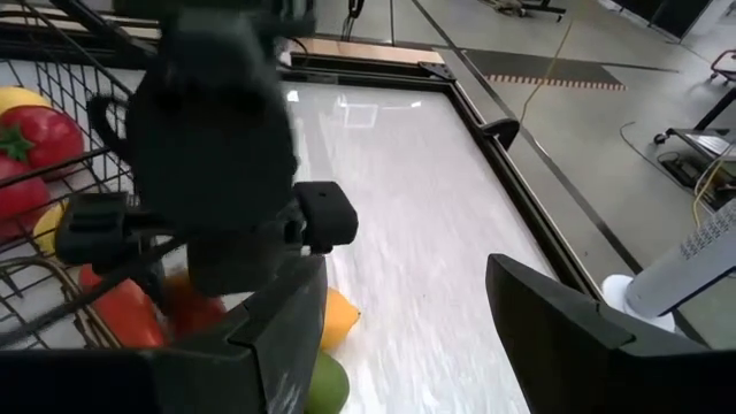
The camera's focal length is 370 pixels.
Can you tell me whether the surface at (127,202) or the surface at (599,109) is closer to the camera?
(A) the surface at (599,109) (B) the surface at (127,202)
B
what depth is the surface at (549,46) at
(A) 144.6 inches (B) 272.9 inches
A
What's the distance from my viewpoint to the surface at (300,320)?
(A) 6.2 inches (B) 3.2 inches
B
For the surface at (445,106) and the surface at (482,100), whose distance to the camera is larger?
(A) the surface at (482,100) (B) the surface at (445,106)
A
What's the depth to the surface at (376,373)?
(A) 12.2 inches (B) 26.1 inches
A
